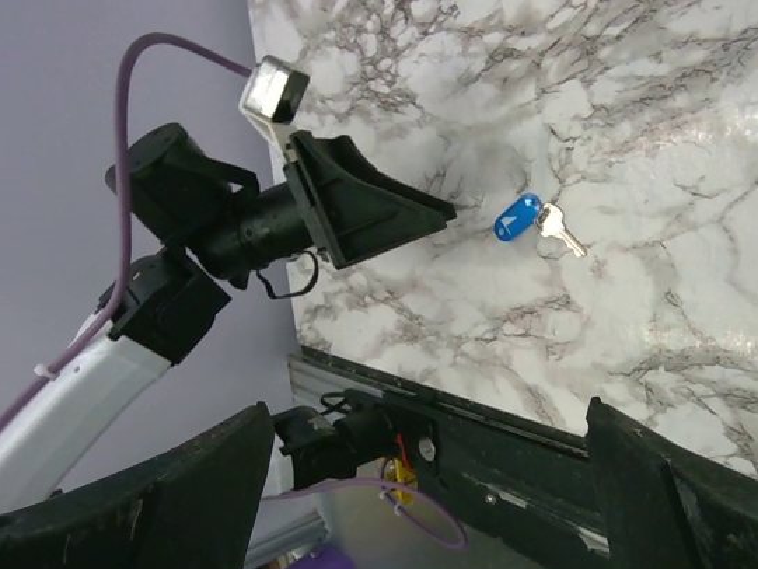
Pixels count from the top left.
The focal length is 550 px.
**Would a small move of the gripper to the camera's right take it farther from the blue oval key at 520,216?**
No.

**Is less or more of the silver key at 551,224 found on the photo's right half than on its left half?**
More.

